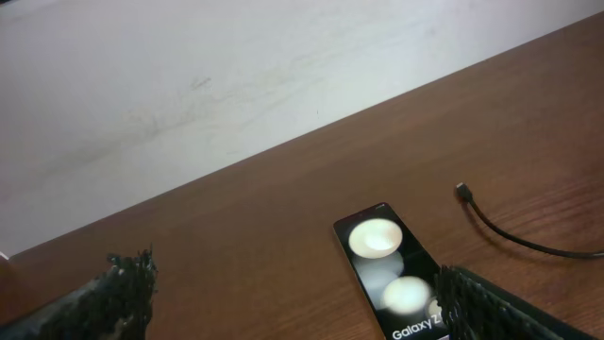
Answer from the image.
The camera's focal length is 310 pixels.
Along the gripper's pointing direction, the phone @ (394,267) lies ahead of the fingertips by 14.6 centimeters.
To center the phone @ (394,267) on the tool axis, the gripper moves 8.7 centimeters to the right and 13.5 centimeters down.
